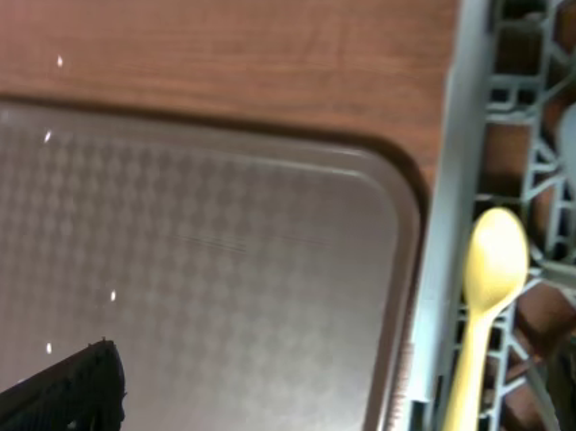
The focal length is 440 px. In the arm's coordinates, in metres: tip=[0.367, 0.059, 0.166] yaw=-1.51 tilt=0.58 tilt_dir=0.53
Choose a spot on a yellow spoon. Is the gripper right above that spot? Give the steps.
Yellow spoon: at (496, 261)
Going straight down, the gripper lands at: (411, 298)
Error right in the image ≈ 0.046 m
Error up in the image ≈ 0.022 m
Image right, in the arm's axes = (cos(yaw), sin(yaw)) = (cos(-1.51), sin(-1.51)) = (0.061, -0.998)
Image up, in the arm's axes = (-sin(yaw), cos(yaw)) = (0.998, 0.061)
Move = error right · image right + error up · image up = 0.046 · (0.061, -0.998) + 0.022 · (0.998, 0.061) = (0.025, -0.045) m
Goal = tip + move = (0.367, 0.059) + (0.025, -0.045) = (0.392, 0.014) m
Length of the move = √(0.025² + (-0.045)²) = 0.051 m
Lined up (within 0.02 m)? 0.051 ≥ 0.02, so no
